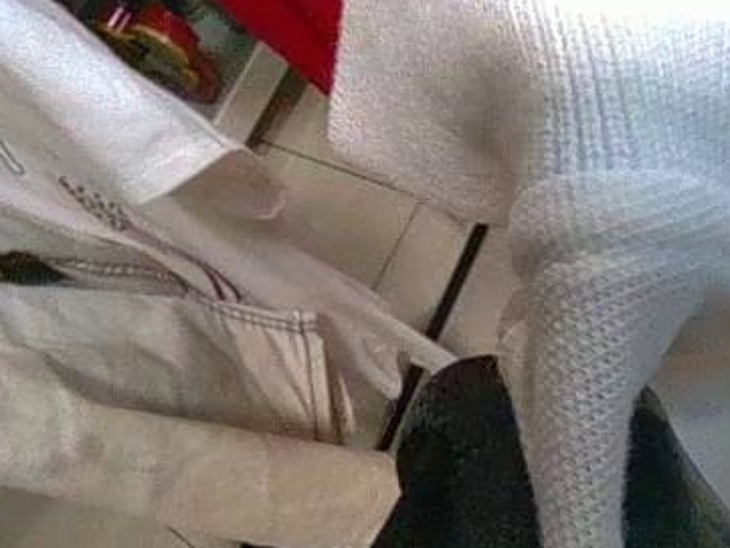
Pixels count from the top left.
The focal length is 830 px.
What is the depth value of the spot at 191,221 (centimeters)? About 49.8 cm.
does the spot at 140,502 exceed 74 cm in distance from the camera No.
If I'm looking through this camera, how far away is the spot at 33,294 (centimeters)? About 47.2 cm.
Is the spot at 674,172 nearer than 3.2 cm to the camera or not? No.
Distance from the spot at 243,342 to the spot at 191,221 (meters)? About 0.084 m.
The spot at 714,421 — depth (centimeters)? About 9.8 cm.
